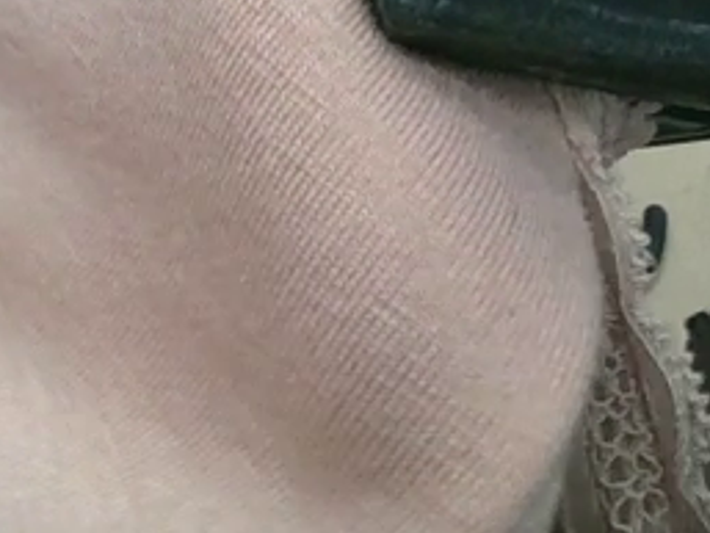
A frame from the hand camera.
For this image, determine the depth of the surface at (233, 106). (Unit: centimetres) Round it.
7 cm
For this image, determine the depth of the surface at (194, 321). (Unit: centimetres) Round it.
7 cm
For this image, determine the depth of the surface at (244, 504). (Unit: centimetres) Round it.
6 cm
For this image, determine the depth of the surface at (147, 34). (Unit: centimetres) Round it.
7 cm
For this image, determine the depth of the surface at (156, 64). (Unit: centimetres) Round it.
7 cm
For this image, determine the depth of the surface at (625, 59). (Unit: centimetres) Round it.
9 cm
